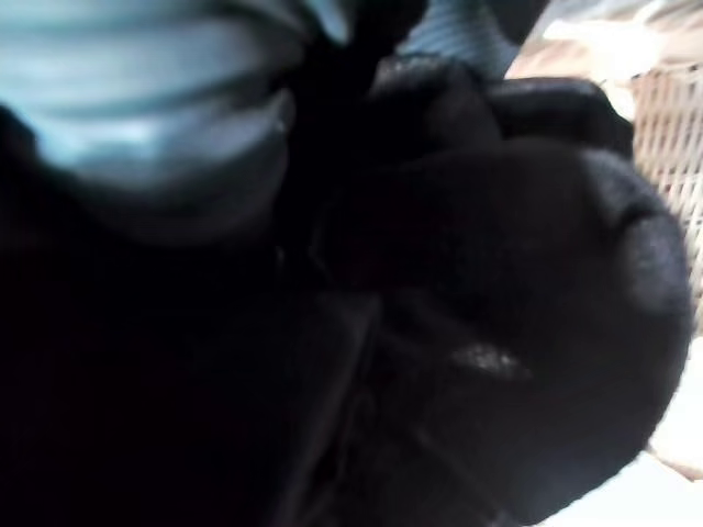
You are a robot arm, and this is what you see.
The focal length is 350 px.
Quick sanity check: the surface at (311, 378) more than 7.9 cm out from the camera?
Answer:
No
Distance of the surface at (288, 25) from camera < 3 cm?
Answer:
No
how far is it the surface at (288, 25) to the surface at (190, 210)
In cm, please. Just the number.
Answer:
3.3
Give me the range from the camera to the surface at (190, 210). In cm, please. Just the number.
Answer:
6.2
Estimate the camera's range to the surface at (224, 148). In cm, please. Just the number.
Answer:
5.8
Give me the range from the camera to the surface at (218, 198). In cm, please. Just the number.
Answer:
6.2
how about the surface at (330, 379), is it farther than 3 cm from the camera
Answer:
Yes
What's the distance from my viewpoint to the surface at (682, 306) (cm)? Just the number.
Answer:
7.3
